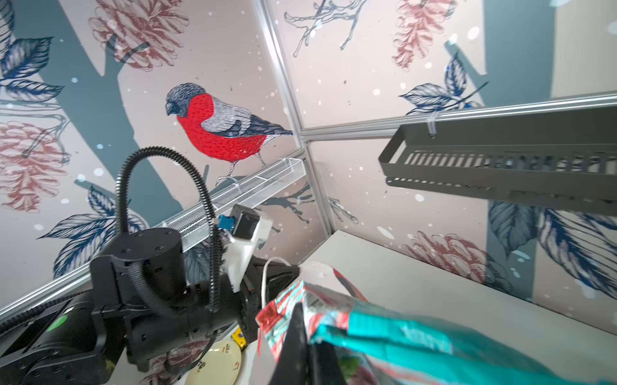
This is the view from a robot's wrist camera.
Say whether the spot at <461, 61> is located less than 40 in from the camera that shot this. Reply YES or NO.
YES

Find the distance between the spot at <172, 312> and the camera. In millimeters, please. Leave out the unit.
216

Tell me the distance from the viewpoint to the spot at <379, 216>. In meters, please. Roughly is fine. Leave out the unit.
0.75

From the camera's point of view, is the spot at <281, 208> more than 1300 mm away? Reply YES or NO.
NO

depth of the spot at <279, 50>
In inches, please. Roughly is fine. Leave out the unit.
28

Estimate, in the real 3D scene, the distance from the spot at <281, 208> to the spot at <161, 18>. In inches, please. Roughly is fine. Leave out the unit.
24

